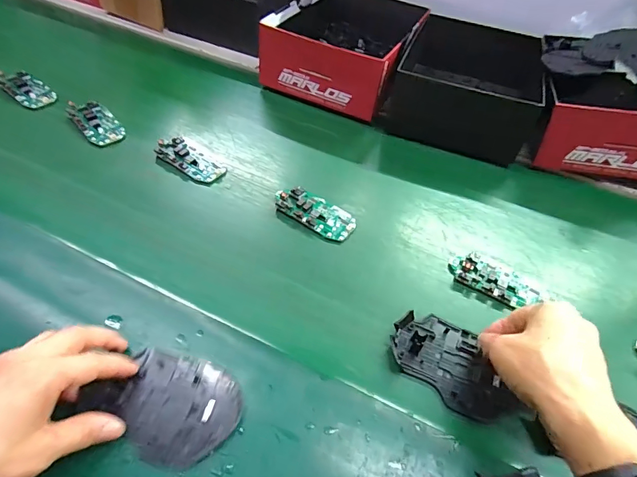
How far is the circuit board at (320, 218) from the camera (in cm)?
45.7
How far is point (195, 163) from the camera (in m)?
0.491
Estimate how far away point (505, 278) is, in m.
0.413
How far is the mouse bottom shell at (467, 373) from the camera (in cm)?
35.5
